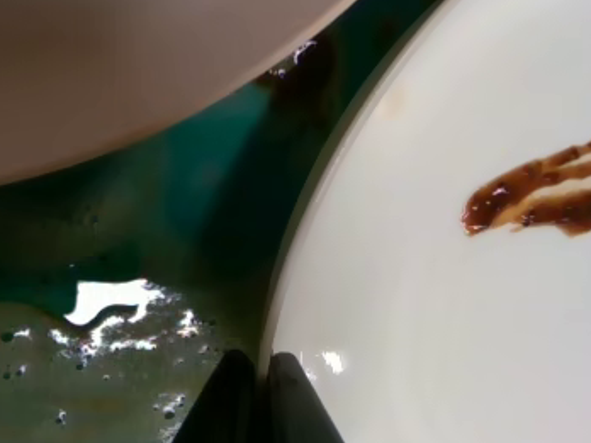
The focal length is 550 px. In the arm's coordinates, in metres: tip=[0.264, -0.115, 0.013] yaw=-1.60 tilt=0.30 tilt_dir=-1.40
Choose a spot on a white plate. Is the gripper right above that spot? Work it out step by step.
White plate: pixel (534, 357)
Spot straight below the gripper: (226, 314)
Error right in the image ≈ 0.073 m
Error up in the image ≈ -0.020 m
Image right, in the arm's axes = (cos(yaw), sin(yaw)) = (cos(-1.60), sin(-1.60)) = (-0.029, -1.000)
Image up, in the arm's axes = (-sin(yaw), cos(yaw)) = (1.000, -0.029)
Move = error right * image right + error up * image up = 0.073 * (-0.029, -1.000) + (-0.020) * (1.000, -0.029) = (-0.022, -0.072) m
Target = tip + move = (0.264, -0.115) + (-0.022, -0.072) = (0.242, -0.187) m
Distance to move = sqrt((-0.022)^2 + (-0.072)^2) = 0.075 m
Lined up (within 0.02 m)? 0.075 >= 0.02, so no
